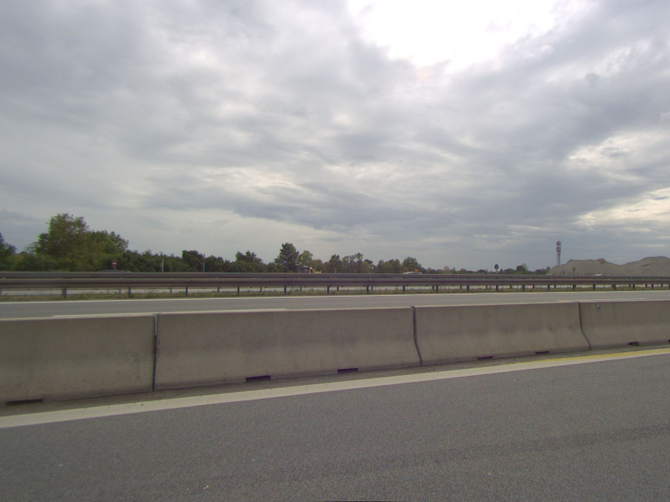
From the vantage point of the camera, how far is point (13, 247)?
8304cm

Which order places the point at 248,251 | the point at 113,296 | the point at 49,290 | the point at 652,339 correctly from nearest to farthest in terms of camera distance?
the point at 652,339, the point at 113,296, the point at 49,290, the point at 248,251

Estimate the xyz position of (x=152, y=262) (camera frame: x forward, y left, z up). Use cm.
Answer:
(5296, 2259, -137)

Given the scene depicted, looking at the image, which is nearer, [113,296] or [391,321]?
[391,321]

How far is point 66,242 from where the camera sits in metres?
61.1

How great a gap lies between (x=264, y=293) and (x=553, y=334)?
11.9m

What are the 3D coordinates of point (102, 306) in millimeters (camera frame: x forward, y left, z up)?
(12477, 6740, -1546)

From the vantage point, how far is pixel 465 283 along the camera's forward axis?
858 inches

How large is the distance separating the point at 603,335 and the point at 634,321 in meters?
1.09

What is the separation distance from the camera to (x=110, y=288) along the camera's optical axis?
1811cm

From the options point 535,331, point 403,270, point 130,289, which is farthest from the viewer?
point 403,270

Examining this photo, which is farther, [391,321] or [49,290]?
[49,290]

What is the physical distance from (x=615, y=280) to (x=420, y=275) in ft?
44.1

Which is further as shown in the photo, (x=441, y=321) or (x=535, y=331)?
(x=535, y=331)

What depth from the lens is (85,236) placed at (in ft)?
207

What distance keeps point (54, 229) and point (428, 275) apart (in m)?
57.7

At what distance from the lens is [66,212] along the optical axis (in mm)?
62924

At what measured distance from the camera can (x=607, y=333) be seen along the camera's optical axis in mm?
7413

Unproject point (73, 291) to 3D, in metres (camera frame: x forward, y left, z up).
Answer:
(17.35, 10.52, -1.60)

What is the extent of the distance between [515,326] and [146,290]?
13.8 meters

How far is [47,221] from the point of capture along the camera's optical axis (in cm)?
6118

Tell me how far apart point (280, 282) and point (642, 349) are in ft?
44.0

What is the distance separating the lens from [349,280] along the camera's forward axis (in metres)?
19.0
